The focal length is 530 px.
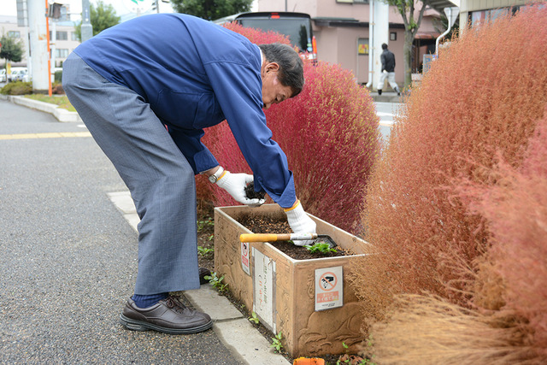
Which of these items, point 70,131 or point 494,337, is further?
point 70,131

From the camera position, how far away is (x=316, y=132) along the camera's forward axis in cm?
285

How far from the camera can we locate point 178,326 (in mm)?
2230

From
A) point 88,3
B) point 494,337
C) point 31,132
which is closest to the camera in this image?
point 494,337

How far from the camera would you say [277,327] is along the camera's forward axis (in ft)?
6.76

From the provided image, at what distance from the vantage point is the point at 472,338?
1003mm

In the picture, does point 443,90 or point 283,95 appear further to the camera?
point 283,95

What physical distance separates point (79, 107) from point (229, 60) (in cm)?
69

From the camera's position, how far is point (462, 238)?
1295 millimetres

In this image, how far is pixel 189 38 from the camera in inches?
87.7

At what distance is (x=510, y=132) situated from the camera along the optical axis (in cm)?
129

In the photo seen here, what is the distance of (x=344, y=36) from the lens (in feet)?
87.8

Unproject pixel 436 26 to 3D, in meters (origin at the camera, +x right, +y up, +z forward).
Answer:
(7.92, 7.61, 25.98)

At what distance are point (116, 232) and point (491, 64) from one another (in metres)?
3.08

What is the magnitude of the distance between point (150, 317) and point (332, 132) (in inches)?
51.7

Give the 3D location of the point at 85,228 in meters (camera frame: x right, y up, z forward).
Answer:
(-1.39, -0.34, 3.94)

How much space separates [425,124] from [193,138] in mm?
1460

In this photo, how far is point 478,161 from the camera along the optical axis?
4.28 feet

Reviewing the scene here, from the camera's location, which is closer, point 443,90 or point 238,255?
point 443,90

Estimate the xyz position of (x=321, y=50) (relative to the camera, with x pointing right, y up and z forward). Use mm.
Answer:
(2528, 6935, 27969)

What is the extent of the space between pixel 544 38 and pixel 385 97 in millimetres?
16765

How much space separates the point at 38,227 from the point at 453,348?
358 cm

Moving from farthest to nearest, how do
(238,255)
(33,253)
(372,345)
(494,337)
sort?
(33,253), (238,255), (372,345), (494,337)
